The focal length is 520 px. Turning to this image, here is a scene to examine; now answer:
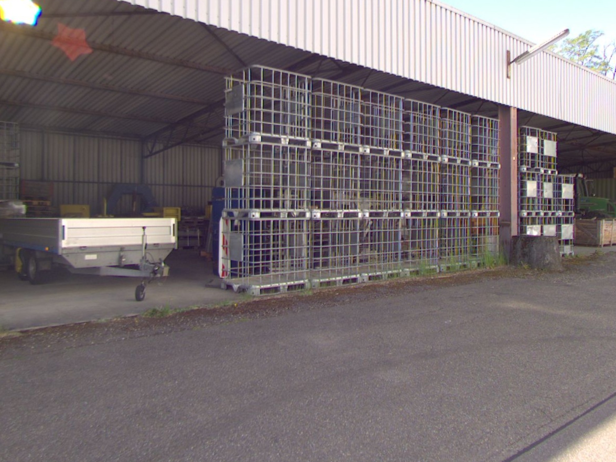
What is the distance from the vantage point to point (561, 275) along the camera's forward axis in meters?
11.0

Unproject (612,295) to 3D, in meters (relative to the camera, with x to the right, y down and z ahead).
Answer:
(4.96, 1.01, 8.54)

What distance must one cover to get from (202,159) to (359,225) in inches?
536

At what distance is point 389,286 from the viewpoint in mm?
9208

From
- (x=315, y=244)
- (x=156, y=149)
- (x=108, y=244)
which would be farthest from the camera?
(x=156, y=149)

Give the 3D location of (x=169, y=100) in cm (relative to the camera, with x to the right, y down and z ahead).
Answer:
(-459, -415, 1706)

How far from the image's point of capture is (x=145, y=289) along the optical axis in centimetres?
758

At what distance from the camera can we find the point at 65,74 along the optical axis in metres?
14.0

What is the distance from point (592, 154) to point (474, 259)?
2848 cm

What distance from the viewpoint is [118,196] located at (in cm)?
2031

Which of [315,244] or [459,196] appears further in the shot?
[459,196]

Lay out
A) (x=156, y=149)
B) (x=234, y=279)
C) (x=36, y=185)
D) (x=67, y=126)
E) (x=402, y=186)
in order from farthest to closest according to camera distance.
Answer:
(x=156, y=149), (x=67, y=126), (x=36, y=185), (x=402, y=186), (x=234, y=279)

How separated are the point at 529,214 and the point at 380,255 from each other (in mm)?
5697

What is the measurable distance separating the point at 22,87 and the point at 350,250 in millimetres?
11208

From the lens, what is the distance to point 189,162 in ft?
75.1

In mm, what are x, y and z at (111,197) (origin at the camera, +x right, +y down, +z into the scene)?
(-7627, -1236, 20145)

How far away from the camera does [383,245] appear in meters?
9.89

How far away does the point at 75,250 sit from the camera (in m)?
7.74

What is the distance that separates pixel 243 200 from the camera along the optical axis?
9437mm

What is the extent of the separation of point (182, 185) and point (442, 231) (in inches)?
513

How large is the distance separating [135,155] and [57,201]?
3.50m

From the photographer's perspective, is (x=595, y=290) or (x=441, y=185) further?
(x=441, y=185)
